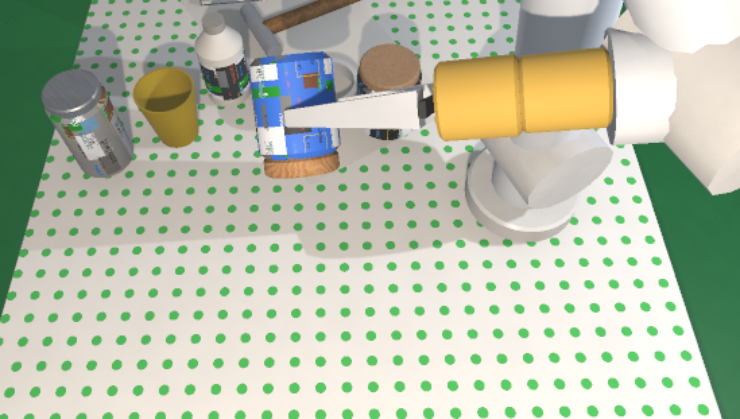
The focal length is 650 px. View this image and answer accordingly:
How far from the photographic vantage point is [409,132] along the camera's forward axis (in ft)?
3.007

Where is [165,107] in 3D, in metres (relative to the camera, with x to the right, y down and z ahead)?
(-0.294, -0.147, 0.906)

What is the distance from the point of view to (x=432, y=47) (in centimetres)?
101.0

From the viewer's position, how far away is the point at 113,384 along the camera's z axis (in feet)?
2.410

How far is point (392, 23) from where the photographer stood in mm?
1037

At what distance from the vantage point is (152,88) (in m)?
0.872

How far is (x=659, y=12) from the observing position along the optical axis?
41.5 cm

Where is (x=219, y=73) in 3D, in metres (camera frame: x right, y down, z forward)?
(-0.210, -0.189, 0.881)

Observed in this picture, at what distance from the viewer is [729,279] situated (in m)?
1.534

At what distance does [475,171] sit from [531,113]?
1.280 feet

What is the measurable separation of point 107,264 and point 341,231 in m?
0.303

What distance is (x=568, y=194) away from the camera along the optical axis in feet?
2.558
